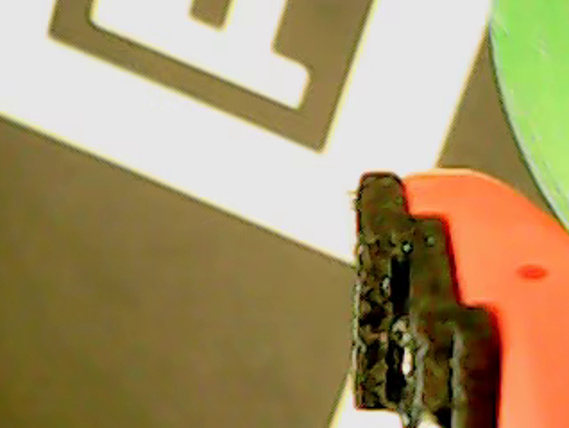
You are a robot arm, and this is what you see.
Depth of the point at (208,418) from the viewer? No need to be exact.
355 mm.
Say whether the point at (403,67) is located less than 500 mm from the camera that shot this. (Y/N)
Y.
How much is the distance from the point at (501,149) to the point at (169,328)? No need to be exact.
110 mm.
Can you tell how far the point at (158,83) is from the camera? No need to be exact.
326 mm.
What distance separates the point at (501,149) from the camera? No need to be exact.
315 mm.
